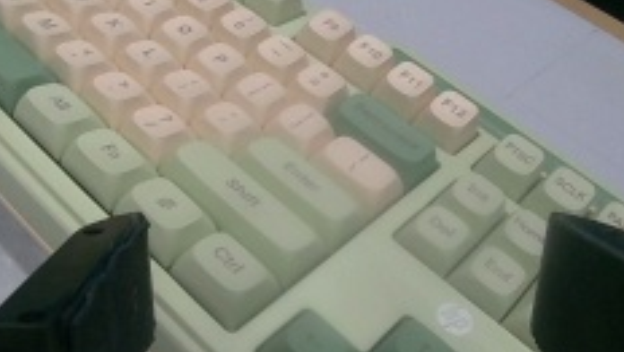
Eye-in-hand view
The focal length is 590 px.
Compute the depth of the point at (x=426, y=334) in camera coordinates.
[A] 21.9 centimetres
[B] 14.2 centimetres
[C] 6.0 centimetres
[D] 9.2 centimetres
B
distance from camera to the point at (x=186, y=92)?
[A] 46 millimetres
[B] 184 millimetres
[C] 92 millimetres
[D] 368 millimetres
B
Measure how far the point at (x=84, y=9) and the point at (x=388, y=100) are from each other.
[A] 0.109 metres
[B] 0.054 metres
A
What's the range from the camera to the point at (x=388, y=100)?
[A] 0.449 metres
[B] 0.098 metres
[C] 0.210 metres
C
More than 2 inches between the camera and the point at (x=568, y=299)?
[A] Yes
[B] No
A
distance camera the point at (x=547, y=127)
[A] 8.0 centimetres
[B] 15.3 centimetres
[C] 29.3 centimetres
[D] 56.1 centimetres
C
